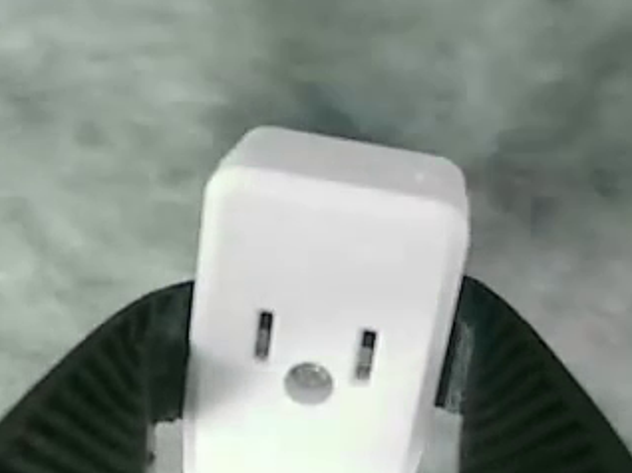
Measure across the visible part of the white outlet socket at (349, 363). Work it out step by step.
Real size ≈ 3.1 cm
Edge pixels: (189, 334), (437, 379)
Size in pixels = √((437 − 189)² + (379 − 334)²) = 252 px
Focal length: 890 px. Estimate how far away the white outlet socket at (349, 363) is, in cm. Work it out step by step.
Depth = focal length × real size / size in pixels = 890 × 3.1 / 252 = 10.9 cm
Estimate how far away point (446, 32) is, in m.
0.113
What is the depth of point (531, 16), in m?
0.112
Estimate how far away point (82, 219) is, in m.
0.129
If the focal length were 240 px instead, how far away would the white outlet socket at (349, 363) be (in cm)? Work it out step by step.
Depth = focal length × real size / size in pixels = 240 × 3.1 / 252 = 3.0 cm
